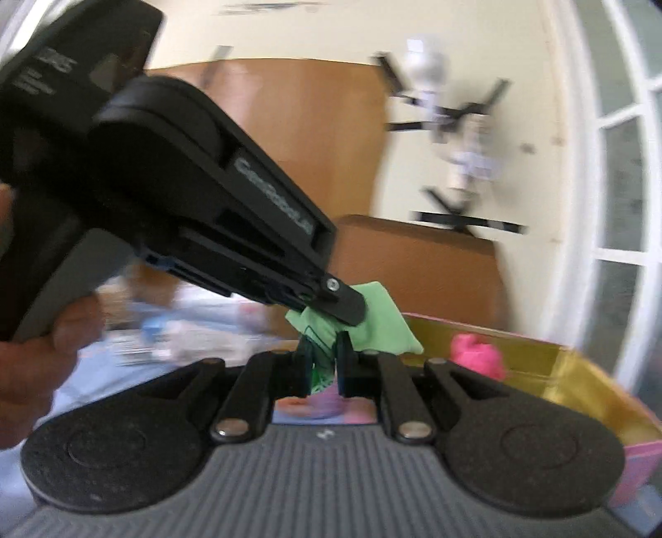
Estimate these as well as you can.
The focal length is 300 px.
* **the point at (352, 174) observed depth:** 54.7 centimetres
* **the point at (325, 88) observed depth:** 53.5 centimetres
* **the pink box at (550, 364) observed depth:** 37.7 centimetres
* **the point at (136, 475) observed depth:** 3.7 centimetres
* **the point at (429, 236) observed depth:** 52.2 centimetres
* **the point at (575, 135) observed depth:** 44.8 centimetres
